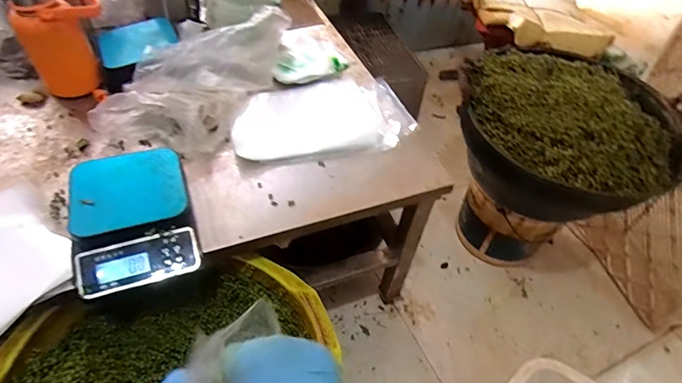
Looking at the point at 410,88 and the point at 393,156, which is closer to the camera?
the point at 393,156

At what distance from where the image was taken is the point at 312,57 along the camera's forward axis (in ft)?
3.02

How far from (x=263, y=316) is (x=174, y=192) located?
1.000ft

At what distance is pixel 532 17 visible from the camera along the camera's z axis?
1.36 meters

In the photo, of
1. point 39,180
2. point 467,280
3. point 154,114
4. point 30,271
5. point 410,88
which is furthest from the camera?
point 410,88

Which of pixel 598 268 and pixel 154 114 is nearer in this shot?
pixel 154 114

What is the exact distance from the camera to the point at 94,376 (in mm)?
548

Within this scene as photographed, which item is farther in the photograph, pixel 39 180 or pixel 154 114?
pixel 154 114

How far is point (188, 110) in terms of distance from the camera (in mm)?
749

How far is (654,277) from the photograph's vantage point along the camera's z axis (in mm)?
1043

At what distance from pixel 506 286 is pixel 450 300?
0.517 ft

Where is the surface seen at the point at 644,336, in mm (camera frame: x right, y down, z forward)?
(751, 359, 1057)

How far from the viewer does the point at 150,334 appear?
61.8cm

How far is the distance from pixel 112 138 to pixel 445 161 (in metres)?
0.99

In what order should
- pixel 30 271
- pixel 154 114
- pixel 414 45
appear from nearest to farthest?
pixel 30 271 < pixel 154 114 < pixel 414 45

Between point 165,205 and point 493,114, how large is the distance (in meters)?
0.64

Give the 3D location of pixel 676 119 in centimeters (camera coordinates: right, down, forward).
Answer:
(70.7, -15.1, 90.0)

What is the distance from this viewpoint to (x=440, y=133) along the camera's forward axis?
1.50m

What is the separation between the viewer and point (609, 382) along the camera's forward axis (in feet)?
3.25

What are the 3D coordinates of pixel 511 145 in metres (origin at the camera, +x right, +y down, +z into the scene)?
(0.330, -0.090, 0.827)

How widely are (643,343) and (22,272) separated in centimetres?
129.5

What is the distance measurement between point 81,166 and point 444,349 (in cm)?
83.4

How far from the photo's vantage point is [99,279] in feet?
1.79
